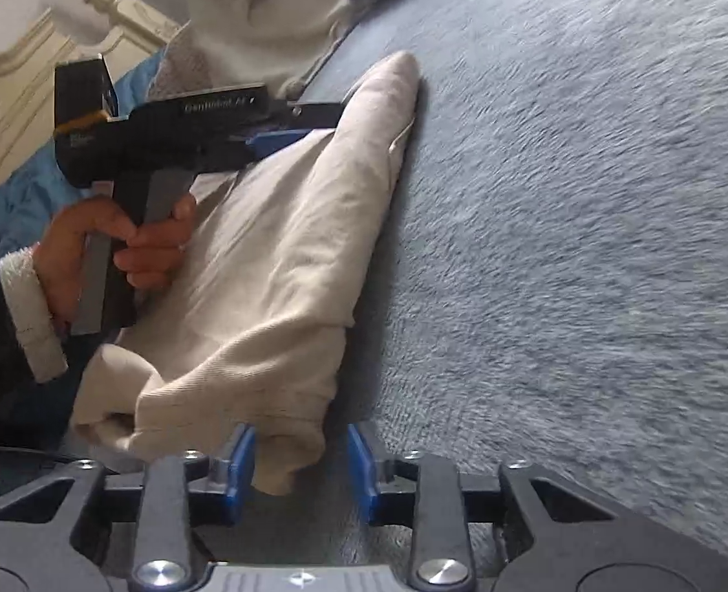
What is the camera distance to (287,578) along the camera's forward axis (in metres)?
0.055

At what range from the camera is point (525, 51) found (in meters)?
0.201

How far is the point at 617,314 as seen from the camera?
0.363ft

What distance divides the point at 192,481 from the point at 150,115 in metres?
0.225

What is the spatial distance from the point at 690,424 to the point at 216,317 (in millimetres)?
196

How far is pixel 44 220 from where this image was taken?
0.706m

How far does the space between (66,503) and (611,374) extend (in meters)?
0.117

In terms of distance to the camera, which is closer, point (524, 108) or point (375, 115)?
point (524, 108)

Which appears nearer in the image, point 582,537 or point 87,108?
point 582,537

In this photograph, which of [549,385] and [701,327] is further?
[549,385]

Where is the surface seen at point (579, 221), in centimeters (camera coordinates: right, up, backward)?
(6.5, 2.3, -13.5)

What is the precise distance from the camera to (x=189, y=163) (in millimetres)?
281

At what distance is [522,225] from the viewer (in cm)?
15.3

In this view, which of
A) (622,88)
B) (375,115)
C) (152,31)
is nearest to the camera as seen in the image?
(622,88)

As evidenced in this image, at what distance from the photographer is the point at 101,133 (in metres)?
0.241

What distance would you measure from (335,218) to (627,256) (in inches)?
4.54

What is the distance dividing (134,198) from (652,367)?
11.16 inches

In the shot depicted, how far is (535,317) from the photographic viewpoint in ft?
0.430

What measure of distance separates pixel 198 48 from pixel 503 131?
0.628 metres

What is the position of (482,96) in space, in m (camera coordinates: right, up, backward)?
(0.058, 0.094, -0.212)

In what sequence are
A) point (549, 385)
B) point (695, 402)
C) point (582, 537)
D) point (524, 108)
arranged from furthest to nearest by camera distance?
point (524, 108) → point (549, 385) → point (695, 402) → point (582, 537)

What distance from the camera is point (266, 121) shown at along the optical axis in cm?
26.8

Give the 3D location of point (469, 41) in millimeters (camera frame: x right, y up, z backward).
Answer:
(65, 148, -251)
